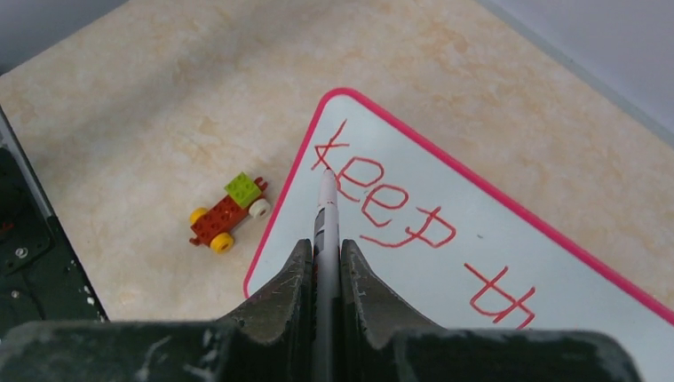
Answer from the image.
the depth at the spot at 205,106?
~584 mm

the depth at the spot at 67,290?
~492 mm

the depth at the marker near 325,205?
~152 mm

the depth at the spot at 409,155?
~283 mm

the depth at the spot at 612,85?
~534 mm

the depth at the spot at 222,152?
~551 mm

